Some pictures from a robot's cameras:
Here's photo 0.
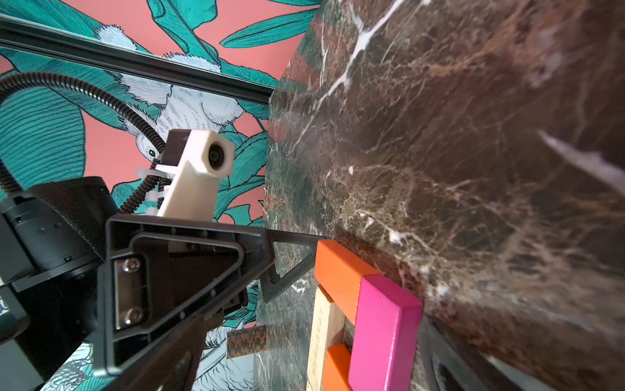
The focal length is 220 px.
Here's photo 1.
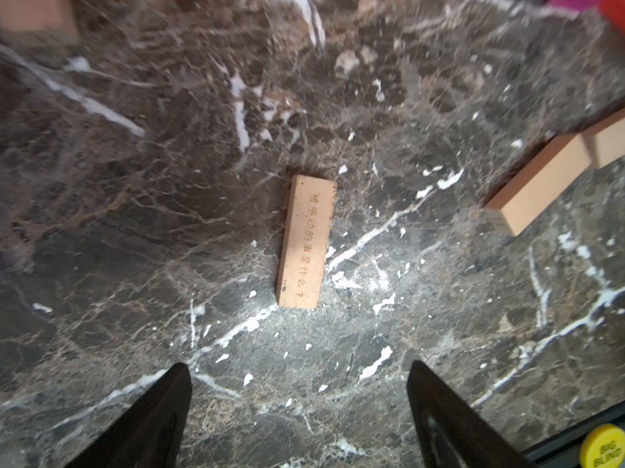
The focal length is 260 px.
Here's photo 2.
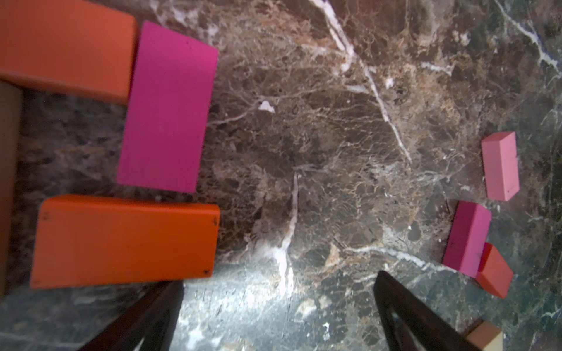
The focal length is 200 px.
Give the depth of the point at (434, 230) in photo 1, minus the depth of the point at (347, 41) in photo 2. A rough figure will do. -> 6 centimetres
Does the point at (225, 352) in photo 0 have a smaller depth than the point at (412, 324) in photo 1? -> No
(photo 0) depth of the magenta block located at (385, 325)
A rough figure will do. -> 10 centimetres
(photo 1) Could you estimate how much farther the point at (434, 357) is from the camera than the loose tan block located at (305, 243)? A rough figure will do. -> 6 centimetres
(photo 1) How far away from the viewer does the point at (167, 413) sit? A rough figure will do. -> 8 centimetres
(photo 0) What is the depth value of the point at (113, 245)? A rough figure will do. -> 10 centimetres
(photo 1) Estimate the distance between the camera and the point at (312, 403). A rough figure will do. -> 19 centimetres
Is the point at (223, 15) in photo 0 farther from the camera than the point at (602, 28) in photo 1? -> Yes
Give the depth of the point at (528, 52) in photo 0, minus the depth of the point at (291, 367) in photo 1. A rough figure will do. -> -11 centimetres
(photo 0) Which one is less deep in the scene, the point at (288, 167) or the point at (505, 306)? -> The point at (505, 306)
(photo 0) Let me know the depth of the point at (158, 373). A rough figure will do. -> 7 centimetres
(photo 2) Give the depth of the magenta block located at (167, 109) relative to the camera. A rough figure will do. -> 8 centimetres
